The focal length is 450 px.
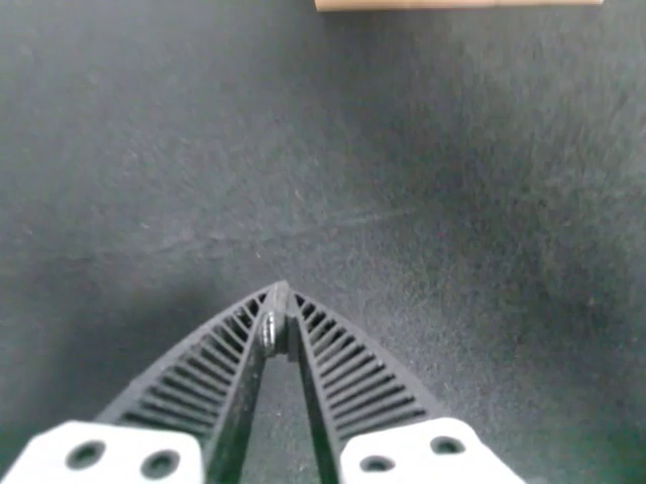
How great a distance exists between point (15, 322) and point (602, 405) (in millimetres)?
233

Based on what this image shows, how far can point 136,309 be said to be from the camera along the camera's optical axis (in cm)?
19.3

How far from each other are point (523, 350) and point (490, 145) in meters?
0.092

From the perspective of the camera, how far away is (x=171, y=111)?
23.8cm

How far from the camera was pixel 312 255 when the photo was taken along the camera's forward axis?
194 mm

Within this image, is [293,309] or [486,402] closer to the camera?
[293,309]

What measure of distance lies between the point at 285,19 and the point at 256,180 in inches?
4.16

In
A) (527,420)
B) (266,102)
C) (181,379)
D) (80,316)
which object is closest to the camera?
(181,379)

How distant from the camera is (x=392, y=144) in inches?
8.40

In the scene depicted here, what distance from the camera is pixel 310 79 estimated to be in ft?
0.775

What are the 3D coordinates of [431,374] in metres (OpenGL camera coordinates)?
(0.040, -0.049, -0.168)

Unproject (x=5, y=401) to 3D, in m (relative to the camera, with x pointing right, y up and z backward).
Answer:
(-0.128, -0.064, -0.183)

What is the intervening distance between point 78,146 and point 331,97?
132 mm

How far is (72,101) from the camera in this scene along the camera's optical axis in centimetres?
24.9

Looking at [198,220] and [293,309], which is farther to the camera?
[198,220]

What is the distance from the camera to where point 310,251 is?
19.5cm

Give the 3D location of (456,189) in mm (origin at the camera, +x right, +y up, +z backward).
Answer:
(58, 23, -199)

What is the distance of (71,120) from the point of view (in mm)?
243

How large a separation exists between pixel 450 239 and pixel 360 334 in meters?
0.097

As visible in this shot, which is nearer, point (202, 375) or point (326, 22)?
point (202, 375)

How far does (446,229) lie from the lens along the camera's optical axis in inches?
7.55

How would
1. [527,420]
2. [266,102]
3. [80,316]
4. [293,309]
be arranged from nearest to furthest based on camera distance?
1. [293,309]
2. [527,420]
3. [80,316]
4. [266,102]

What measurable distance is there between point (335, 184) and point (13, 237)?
154mm
